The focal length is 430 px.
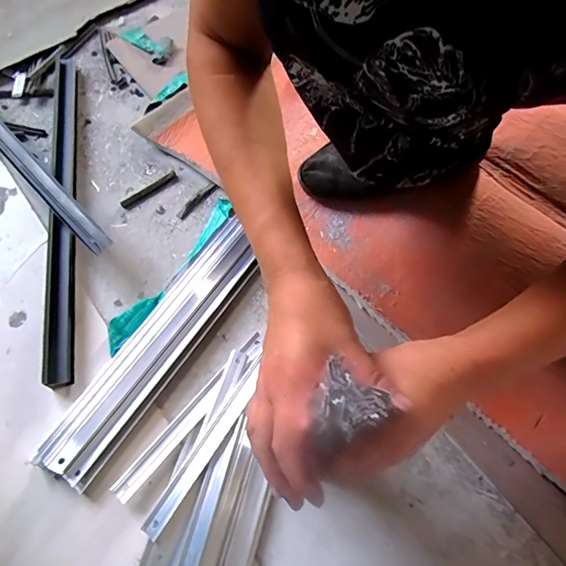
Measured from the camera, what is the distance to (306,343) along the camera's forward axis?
0.290m

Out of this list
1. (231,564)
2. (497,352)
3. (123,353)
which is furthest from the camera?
(123,353)

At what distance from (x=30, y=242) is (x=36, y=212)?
0.046m

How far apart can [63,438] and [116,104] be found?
1.547 ft

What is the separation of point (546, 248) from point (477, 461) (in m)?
0.267

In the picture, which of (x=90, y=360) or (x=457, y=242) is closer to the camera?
(x=90, y=360)

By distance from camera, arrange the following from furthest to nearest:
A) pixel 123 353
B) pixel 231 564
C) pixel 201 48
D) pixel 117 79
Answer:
pixel 117 79, pixel 123 353, pixel 231 564, pixel 201 48

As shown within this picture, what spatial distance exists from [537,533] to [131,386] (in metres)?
0.418

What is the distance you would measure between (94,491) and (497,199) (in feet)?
1.838

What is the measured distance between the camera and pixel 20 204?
1.801 ft

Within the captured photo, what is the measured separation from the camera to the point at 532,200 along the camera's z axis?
56.5 centimetres

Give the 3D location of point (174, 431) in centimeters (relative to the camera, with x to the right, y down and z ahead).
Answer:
(-10.7, 14.7, 42.7)

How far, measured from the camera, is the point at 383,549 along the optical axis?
40.3 cm

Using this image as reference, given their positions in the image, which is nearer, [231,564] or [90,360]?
[231,564]

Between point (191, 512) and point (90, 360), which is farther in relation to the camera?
point (90, 360)

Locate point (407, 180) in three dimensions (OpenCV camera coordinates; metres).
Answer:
(0.134, -0.111, 0.470)

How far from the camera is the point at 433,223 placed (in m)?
0.539

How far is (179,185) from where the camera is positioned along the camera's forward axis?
56.7cm

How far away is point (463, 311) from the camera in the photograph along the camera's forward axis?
48.5 cm

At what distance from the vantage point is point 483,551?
1.351 ft

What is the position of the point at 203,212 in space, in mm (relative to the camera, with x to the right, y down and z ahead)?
(-102, -91, 549)

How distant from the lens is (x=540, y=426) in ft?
1.483

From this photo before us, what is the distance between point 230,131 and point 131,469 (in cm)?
32.1
